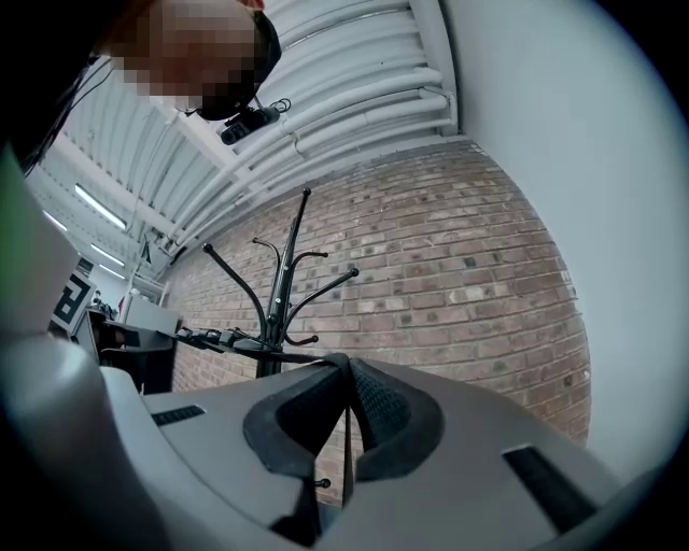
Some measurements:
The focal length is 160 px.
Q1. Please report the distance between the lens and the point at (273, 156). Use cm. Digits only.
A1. 98.2

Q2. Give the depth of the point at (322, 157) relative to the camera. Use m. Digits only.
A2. 1.002

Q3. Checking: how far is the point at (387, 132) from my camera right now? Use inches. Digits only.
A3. 32.9

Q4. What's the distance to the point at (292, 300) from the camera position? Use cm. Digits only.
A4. 72.5

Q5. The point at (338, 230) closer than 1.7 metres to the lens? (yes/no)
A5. Yes.

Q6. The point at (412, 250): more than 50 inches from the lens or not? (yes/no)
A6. No.

